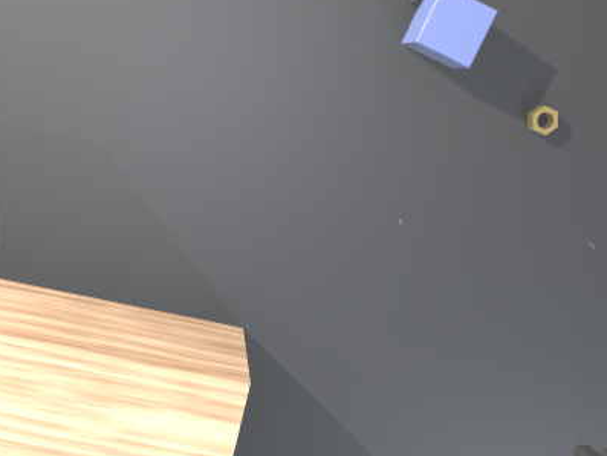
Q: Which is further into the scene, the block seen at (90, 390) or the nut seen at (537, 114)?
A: the nut
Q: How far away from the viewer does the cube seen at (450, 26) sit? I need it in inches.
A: approximately 14.3 inches
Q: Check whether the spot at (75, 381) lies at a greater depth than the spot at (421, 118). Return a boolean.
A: false
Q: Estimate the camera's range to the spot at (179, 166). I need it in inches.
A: approximately 15.4 inches
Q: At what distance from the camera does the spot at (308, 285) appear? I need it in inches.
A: approximately 16.2 inches
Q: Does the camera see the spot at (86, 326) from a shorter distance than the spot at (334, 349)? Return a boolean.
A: true
